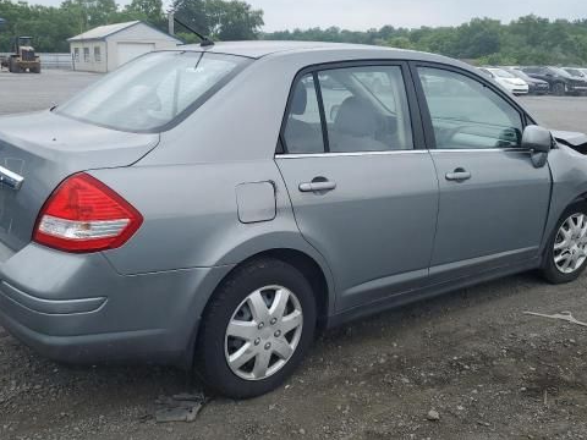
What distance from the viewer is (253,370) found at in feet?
10.6

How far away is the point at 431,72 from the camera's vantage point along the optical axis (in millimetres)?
4010

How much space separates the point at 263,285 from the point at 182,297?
422 millimetres

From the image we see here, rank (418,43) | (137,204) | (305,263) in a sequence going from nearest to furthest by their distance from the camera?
(137,204)
(305,263)
(418,43)

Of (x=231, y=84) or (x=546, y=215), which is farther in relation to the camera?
(x=546, y=215)

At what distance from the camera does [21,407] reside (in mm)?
3111

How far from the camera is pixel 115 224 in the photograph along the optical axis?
2.68 metres

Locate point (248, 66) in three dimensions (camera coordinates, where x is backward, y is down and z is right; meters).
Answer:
(-3.27, -0.74, -0.22)

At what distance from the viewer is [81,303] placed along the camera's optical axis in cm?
267

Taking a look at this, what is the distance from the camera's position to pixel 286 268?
10.5ft

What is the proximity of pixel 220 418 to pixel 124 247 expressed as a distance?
3.18 ft

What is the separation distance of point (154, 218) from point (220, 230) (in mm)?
306

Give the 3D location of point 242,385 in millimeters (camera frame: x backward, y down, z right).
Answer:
(-3208, 793, -243)

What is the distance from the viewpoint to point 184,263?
2.83 m

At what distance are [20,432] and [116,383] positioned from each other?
558 mm

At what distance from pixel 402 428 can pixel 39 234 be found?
1826mm

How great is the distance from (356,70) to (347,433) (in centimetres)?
188

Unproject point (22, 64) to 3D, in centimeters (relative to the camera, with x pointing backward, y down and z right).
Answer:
(-4288, -996, -1731)

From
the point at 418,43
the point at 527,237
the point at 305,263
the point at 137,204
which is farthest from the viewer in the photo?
the point at 418,43

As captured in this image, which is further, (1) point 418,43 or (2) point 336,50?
(1) point 418,43

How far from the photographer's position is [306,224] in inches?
126

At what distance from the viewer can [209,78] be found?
3.29 meters

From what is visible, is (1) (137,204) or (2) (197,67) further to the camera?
(2) (197,67)
